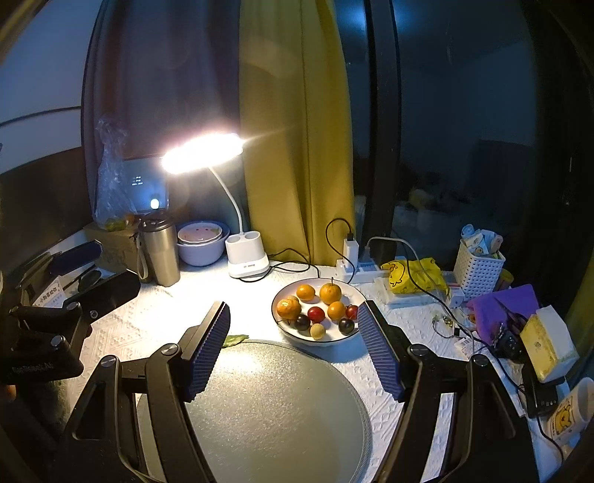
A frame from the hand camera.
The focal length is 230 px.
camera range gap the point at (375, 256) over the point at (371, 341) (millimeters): 433
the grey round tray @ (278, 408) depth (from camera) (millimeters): 244
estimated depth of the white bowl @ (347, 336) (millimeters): 358
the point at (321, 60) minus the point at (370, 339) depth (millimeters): 247
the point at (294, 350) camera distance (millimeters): 341
